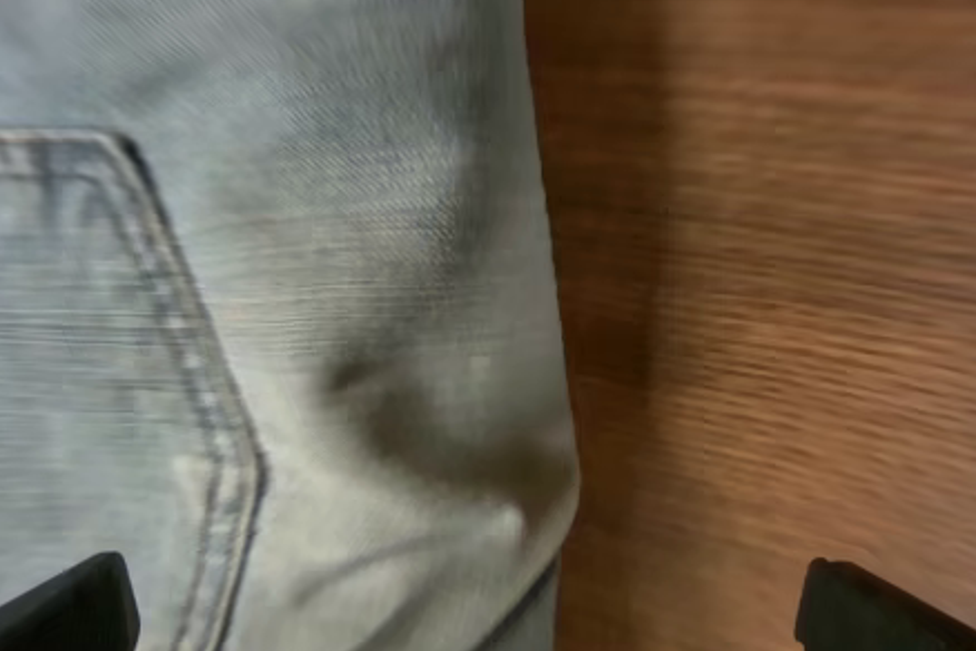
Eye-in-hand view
The left/right gap between the gripper fingers and the denim measures 0.06 m left.
From the fingertips, the distance to the pocket comes to 0.11 m.
The denim lies at roughly 0.13 m from the camera.
In my own camera frame, to point at the denim I have to go up.
